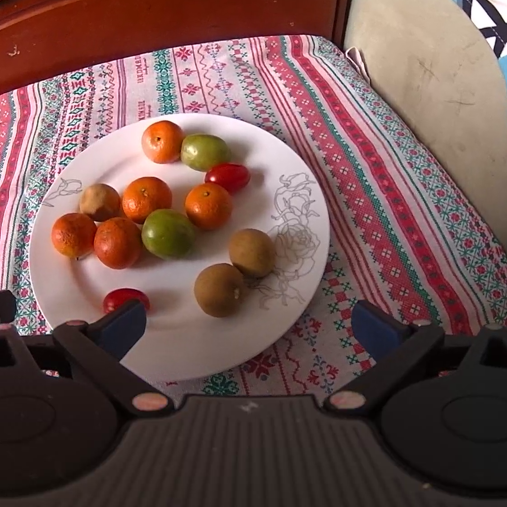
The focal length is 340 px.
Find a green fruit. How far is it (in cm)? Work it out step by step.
Location: (201, 152)
Endpoints: (180, 152), (230, 152)
Apparent span = 230 − 180 = 50 px
True span ≈ 3.5 cm
Depth = focal length × true span ÷ apparent span = 340 × 3.5 ÷ 50 = 23.8 cm
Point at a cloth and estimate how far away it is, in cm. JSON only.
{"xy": [411, 247], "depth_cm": 21.3}
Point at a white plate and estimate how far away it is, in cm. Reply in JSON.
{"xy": [184, 343], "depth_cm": 17.4}
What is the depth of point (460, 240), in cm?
20.8
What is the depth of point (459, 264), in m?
0.201
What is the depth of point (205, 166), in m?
0.232
